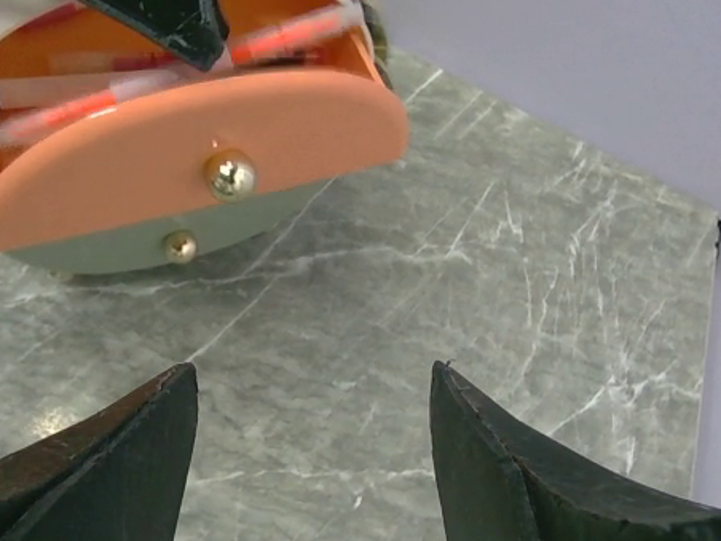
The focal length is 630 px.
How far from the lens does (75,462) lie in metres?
0.09

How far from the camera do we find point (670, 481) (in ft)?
1.68

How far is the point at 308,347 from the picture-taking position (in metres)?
0.47

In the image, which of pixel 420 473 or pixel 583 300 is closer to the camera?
pixel 420 473

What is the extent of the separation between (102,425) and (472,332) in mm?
441

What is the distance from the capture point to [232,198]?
279mm

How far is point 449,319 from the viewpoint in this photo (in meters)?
0.52

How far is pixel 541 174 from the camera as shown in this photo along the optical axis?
62.0 centimetres

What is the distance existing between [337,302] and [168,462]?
14.82 inches

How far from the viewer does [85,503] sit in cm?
8.1

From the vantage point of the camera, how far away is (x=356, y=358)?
48.0 cm

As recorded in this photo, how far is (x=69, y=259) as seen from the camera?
1.269ft

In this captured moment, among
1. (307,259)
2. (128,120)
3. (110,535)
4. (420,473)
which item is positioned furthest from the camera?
(307,259)

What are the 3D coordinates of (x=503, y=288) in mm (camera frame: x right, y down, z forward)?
(123, 16, 549)

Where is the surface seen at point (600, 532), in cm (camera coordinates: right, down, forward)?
(2.0, 2.2, 5.2)

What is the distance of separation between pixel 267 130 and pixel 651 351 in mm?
440

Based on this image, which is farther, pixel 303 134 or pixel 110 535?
pixel 303 134

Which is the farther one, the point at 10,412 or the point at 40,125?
the point at 10,412

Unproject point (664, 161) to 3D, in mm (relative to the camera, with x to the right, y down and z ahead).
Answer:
(305, -108, 646)

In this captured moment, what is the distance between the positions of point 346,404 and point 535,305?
19.7 cm

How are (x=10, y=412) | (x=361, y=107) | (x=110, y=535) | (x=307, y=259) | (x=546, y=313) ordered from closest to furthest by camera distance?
(x=110, y=535) < (x=361, y=107) < (x=10, y=412) < (x=307, y=259) < (x=546, y=313)

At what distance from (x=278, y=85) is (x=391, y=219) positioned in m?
0.30
